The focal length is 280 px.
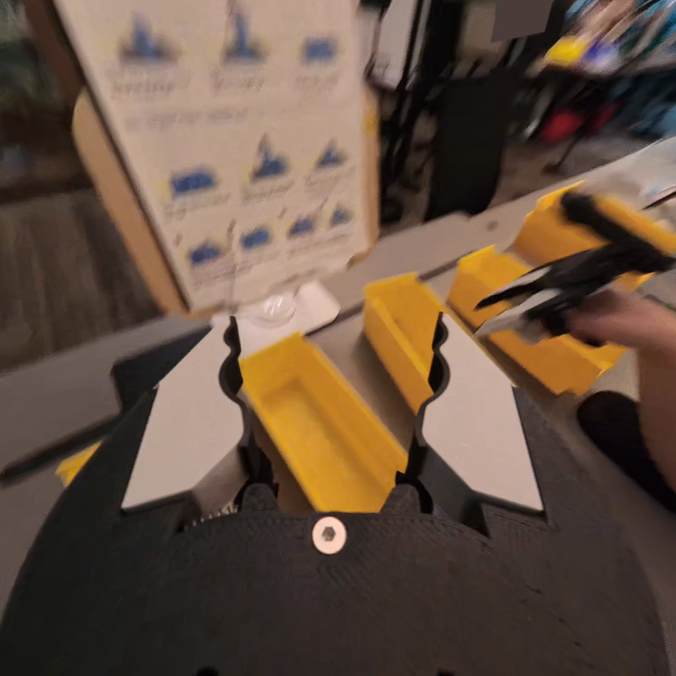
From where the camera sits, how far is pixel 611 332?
1.075 ft

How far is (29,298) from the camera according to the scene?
4.755 feet

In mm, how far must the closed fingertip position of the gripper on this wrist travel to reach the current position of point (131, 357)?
468

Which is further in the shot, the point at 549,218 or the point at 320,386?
the point at 549,218

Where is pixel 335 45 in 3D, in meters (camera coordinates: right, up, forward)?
(-0.003, 0.332, 0.322)

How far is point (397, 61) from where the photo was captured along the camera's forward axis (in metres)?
2.937

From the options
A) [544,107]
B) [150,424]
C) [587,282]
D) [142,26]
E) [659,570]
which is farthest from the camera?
[544,107]

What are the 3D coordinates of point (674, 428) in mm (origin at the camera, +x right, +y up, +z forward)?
(398, -107, 336)

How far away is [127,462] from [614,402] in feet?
2.155

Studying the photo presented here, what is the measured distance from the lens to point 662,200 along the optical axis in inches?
30.60

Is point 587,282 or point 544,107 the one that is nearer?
point 587,282

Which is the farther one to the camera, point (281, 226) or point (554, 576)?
point (281, 226)

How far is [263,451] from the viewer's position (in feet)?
1.299

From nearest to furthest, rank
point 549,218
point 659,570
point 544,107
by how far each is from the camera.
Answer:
point 659,570 < point 549,218 < point 544,107

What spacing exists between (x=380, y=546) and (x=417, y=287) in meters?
0.450

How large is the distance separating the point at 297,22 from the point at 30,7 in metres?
2.326

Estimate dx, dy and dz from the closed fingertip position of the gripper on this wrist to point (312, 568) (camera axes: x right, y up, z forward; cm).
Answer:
(-0.4, -5.2, -10.6)

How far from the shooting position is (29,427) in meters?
0.389

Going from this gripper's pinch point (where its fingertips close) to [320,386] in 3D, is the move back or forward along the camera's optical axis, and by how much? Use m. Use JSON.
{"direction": "forward", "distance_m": 0.260}

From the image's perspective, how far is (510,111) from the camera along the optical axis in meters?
1.009

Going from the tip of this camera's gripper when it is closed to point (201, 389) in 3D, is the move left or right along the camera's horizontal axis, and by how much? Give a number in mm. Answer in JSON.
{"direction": "left", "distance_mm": 41}

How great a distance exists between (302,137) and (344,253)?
0.524 ft

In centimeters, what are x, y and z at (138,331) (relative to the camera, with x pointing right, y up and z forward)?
(-35.4, 1.1, 50.2)

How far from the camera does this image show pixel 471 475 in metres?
0.063

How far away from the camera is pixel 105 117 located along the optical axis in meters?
0.246

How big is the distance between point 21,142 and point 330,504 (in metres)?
3.336
